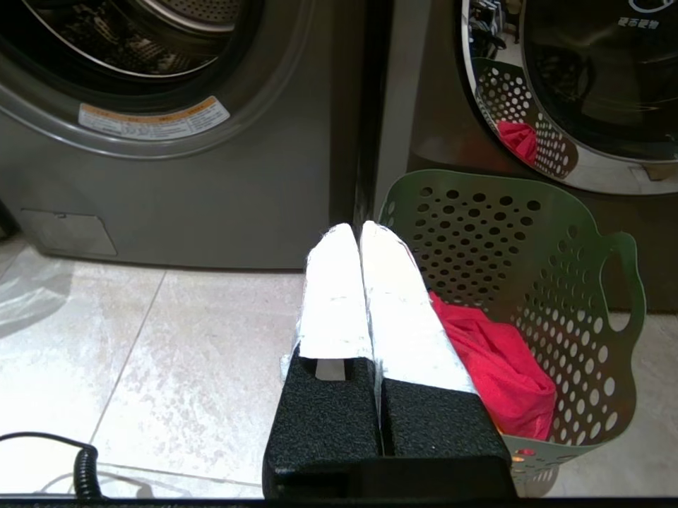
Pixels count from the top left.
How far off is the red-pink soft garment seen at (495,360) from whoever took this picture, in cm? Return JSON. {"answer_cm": 59.7}
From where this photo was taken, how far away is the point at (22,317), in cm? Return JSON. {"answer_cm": 83.9}
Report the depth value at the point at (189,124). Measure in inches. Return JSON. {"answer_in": 27.3}
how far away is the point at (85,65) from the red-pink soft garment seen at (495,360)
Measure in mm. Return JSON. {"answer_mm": 752}
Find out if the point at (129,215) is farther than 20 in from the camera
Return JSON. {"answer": true}
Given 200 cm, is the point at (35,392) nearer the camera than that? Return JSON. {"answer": true}
